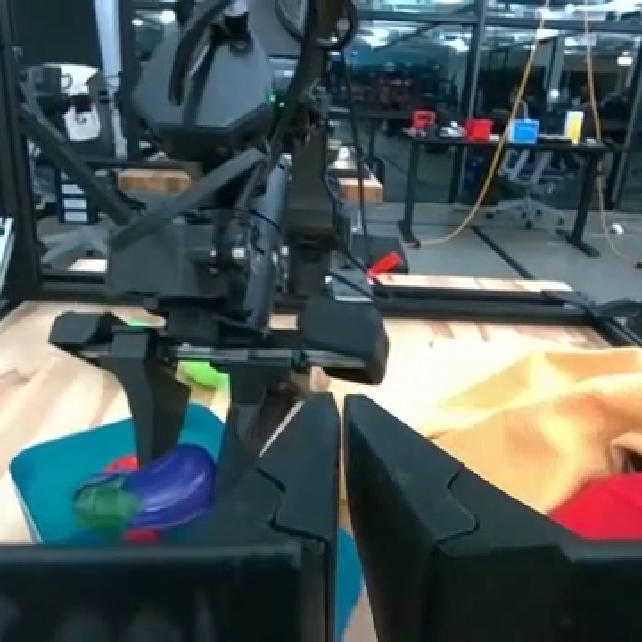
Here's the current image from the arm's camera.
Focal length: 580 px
The breadth of the purple eggplant is about 29 mm.
The maximum extent of the purple eggplant is roughly 61 mm.
The estimated depth of the yellow cloth from the camera is 326 mm.
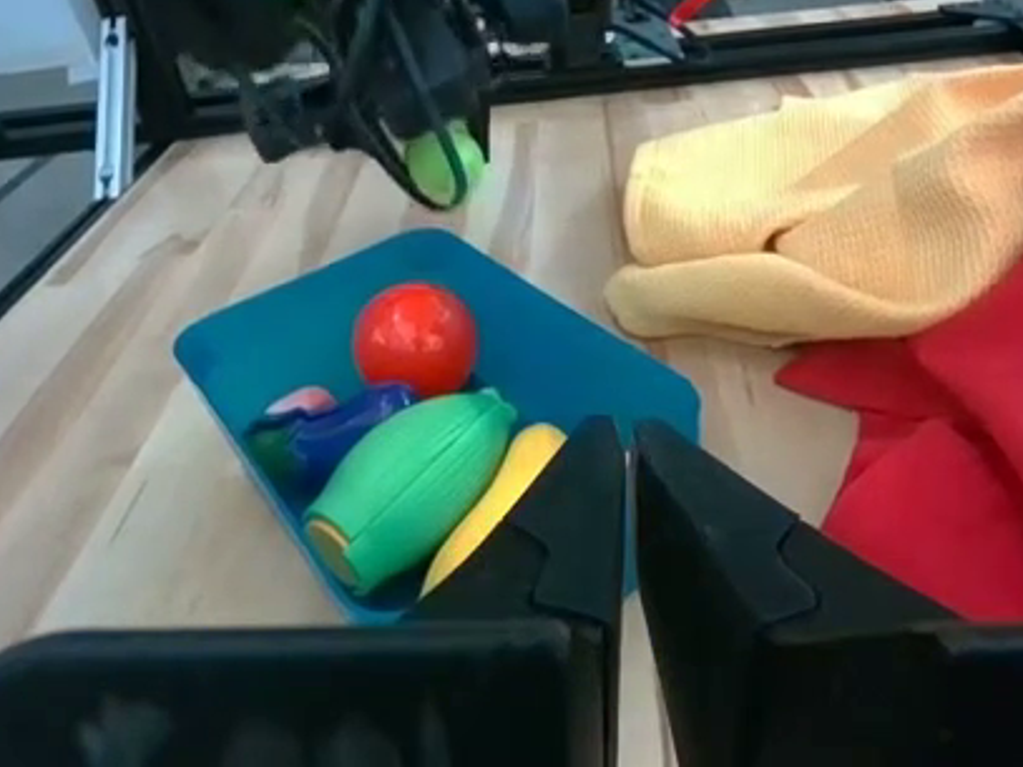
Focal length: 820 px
The breadth of the red tomato @ (415, 325) is about 50 mm.
The estimated depth of the yellow cloth from the camera is 363 mm.
